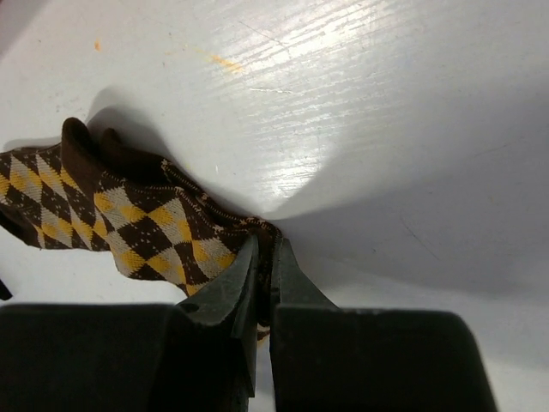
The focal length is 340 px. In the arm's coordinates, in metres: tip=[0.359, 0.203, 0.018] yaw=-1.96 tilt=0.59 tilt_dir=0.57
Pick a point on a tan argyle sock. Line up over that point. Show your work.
Tan argyle sock: pixel (96, 205)
Spot straight below the gripper: (278, 236)
Gap right in the image ≈ -0.093 m
Gap up in the image ≈ 0.003 m
Image right, in the arm's axes = (cos(yaw), sin(yaw)) = (cos(-1.96), sin(-1.96)) = (-0.379, -0.925)
Image up, in the arm's axes = (-sin(yaw), cos(yaw)) = (0.925, -0.379)
Move = gap right × image right + gap up × image up = -0.093 × (-0.379, -0.925) + 0.003 × (0.925, -0.379) = (0.038, 0.085) m
New position = tip + move = (0.359, 0.203) + (0.038, 0.085) = (0.397, 0.288) m
Distance to move = √(0.038² + 0.085²) = 0.093 m
Lined up to begin with (within 0.02 m)? 0.093 ≥ 0.02, so no
